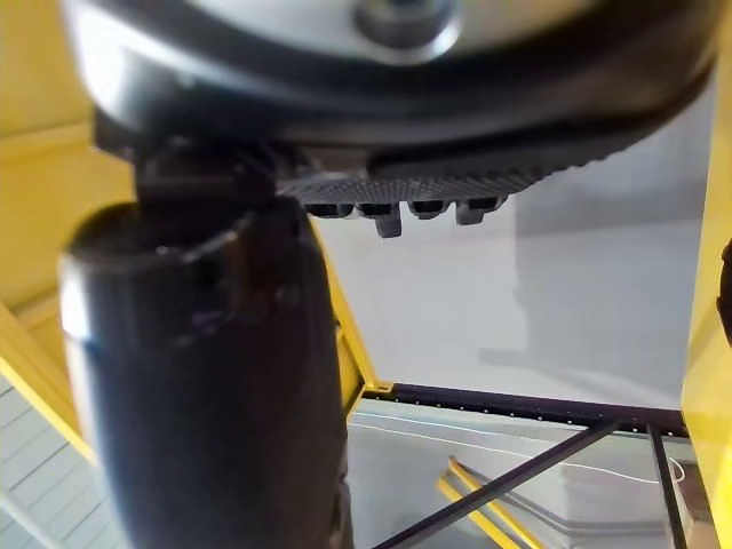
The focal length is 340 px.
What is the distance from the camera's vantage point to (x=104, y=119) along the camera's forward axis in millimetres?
58

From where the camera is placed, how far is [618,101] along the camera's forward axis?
0.199 ft

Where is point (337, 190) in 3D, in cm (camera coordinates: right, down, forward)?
(-0.9, -2.3, 8.6)

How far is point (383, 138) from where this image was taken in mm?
64

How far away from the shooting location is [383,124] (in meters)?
0.061

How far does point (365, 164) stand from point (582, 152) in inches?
1.76

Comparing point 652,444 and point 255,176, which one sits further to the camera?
point 652,444

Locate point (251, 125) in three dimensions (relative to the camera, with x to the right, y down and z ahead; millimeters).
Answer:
(-22, -27, 61)

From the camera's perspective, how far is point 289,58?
0.054 metres

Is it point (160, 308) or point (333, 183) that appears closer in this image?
point (160, 308)

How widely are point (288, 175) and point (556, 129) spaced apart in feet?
0.172

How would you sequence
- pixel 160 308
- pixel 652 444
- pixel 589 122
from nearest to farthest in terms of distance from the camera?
pixel 160 308, pixel 589 122, pixel 652 444

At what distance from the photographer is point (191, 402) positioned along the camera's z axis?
4.7 cm

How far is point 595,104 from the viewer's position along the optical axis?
6.0 centimetres

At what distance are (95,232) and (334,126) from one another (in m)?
0.039

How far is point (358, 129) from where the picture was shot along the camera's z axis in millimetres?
62

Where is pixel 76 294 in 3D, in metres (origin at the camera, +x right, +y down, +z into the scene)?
(-0.035, 0.001, 0.041)

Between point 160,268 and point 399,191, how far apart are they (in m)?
0.065

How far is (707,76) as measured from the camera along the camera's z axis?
71 millimetres

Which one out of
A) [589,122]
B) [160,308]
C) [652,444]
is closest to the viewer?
[160,308]

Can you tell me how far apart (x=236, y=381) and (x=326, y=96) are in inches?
1.85

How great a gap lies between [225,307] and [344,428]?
0.042 m

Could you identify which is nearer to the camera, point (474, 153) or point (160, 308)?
point (160, 308)
